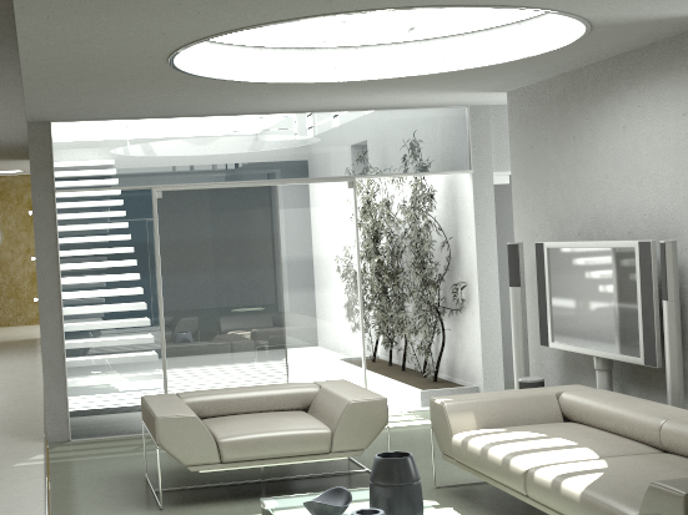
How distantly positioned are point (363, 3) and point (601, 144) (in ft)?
10.2

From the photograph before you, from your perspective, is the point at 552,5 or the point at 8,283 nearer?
the point at 552,5

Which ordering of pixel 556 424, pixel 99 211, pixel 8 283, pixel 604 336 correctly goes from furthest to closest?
pixel 8 283 > pixel 99 211 > pixel 604 336 > pixel 556 424

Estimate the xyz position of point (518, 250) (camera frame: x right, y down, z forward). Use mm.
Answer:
(1338, -57, 8703)

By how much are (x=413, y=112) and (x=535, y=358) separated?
8.05ft

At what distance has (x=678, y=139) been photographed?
274 inches

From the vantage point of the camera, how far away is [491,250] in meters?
10.2

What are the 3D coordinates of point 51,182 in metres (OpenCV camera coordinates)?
(-2.45, -0.63, 9.12)

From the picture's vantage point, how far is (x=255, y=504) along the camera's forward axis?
6.71 metres

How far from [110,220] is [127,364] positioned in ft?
4.07

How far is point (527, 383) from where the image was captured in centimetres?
830

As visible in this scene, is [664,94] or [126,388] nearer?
[664,94]

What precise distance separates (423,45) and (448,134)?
2.32 meters

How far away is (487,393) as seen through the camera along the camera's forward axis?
22.8 ft

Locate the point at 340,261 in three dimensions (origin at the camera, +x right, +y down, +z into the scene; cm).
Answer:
(-4, 3, 975)

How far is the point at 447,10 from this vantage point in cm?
702

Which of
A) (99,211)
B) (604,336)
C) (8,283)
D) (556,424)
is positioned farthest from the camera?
(8,283)

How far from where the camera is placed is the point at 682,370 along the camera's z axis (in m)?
6.56

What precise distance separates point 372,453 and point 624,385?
1827mm

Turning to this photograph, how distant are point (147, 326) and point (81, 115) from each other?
1.87 meters

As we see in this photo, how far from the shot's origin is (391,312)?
11484 millimetres

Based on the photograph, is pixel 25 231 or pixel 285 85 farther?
pixel 25 231

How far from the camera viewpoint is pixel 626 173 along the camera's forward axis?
24.8ft
